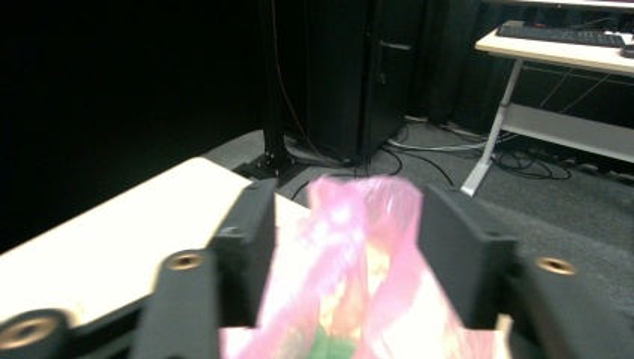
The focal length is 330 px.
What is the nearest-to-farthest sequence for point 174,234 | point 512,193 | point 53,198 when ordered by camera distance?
point 174,234 < point 53,198 < point 512,193

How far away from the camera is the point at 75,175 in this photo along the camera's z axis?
1033 mm

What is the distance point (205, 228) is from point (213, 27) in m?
1.01

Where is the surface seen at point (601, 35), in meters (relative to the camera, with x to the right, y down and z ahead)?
(1.110, -0.564, 1.253)

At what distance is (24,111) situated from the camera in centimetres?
87.6

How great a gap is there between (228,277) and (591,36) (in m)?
1.67

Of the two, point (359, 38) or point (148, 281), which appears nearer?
point (148, 281)

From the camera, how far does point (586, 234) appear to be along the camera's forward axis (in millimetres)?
1344

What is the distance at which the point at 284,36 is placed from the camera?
1452 millimetres

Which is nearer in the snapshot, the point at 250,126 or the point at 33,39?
the point at 33,39

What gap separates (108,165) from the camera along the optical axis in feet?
3.65

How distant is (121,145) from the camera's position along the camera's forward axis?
3.705 ft

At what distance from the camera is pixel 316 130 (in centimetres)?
169.3

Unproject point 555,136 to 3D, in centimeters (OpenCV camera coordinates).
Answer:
(107.8, -19.6, 144.7)

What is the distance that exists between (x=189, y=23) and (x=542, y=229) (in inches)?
64.44

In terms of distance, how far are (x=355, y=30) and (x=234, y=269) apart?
142.1 cm

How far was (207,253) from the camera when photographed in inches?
2.70

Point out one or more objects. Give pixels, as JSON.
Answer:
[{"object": "pink film", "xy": [352, 247]}]
